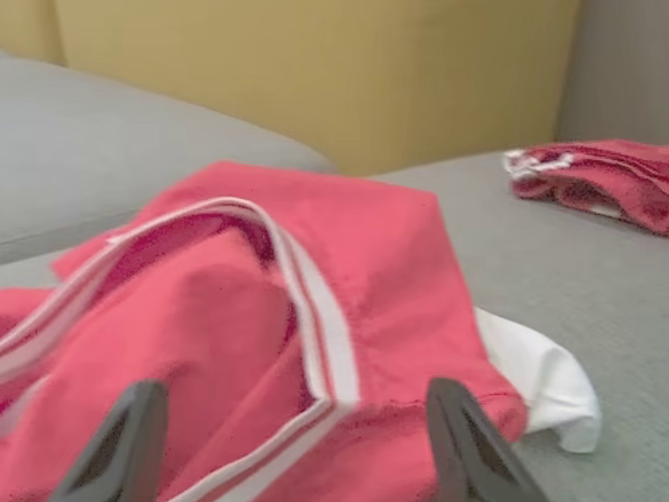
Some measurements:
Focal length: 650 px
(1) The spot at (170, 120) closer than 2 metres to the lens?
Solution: Yep.
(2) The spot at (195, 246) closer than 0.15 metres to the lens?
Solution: Nope.
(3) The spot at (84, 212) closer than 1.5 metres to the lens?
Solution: Yep.
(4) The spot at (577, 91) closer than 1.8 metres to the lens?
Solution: Yep.
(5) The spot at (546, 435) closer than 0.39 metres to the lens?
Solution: Yep.
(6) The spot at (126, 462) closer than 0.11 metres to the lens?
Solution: Yep.
